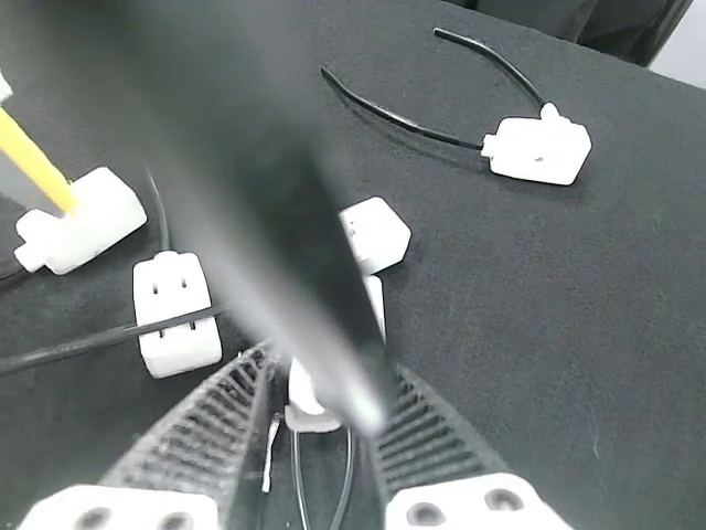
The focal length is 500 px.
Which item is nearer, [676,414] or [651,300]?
[676,414]

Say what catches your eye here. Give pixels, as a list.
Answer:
- blurred dark cable (276,199)

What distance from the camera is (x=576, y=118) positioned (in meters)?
0.303

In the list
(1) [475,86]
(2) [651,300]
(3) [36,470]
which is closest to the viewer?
(3) [36,470]

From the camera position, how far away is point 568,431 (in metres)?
0.202

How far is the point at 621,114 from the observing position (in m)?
0.309

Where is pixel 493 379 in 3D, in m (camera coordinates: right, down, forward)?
(0.062, 0.051, 0.211)

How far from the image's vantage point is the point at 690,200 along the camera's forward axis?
27.4 cm

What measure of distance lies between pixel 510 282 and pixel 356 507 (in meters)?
0.121

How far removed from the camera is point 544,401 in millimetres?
208

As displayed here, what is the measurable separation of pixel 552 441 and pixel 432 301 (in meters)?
0.073

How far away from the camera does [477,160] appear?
27.9cm

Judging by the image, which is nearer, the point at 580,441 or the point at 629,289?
the point at 580,441

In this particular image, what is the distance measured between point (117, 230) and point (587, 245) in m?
0.225

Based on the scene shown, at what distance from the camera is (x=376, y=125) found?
289mm

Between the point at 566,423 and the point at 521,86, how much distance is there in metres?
0.208

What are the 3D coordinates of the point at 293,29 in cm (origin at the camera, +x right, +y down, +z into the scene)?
(-3.4, -15.0, 33.0)

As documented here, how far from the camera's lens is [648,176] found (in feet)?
0.924
